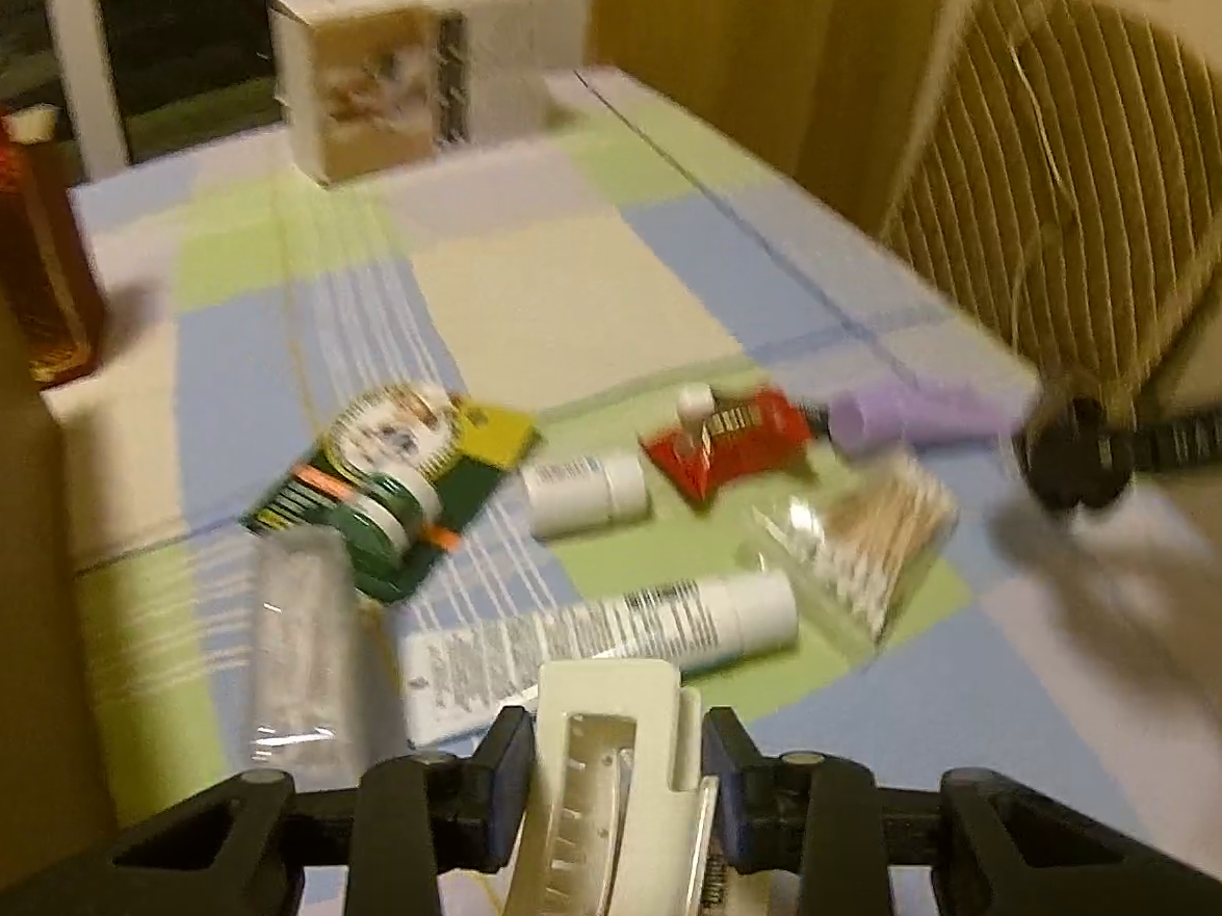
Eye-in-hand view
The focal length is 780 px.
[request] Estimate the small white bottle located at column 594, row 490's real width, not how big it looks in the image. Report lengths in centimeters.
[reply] 2.7 cm.
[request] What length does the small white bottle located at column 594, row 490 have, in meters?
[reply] 0.046 m.
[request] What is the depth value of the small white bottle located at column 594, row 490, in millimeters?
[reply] 296 mm.
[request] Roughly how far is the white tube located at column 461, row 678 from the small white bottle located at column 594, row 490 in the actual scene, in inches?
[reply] 3.5 in.
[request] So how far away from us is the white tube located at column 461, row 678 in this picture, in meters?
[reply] 0.258 m.
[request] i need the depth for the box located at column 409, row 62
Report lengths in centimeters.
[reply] 44.5 cm.
